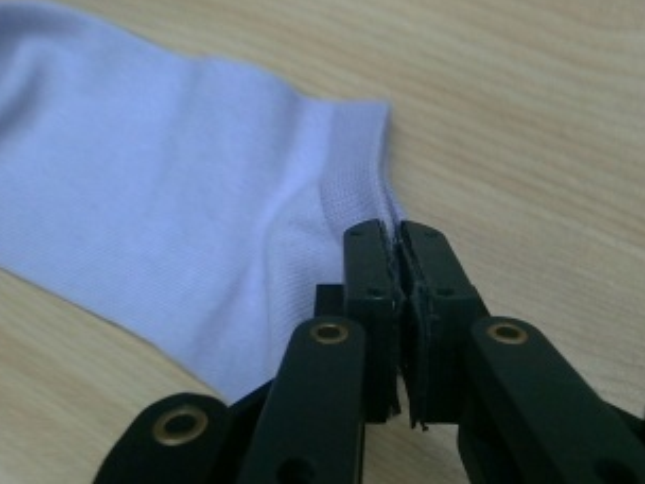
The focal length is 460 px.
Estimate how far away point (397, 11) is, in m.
0.159
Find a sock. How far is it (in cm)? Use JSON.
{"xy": [130, 170], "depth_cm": 13.8}
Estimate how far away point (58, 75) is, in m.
0.148
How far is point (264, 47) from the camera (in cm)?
15.5
